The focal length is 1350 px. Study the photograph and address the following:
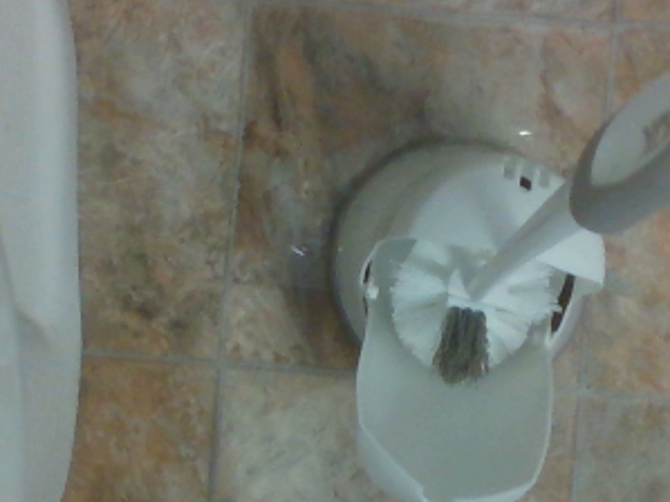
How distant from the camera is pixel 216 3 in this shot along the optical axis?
760 mm

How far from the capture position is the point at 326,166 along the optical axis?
755 mm

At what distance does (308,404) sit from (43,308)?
154mm

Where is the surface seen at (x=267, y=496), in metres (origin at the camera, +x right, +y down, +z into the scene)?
(-0.037, 0.136, 0.745)

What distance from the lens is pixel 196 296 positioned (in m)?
0.75

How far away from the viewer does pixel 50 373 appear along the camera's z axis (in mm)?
718

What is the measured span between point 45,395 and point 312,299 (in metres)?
0.15

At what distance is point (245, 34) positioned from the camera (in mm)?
759

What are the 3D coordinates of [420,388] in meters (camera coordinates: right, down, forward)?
(0.039, 0.064, 0.626)

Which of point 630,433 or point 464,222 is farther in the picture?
point 630,433

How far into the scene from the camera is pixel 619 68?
76.2 centimetres

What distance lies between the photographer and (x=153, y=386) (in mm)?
747

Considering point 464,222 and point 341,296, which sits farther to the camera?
point 341,296

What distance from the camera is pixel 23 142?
733mm

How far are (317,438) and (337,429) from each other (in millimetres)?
12

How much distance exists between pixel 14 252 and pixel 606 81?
1.100 ft
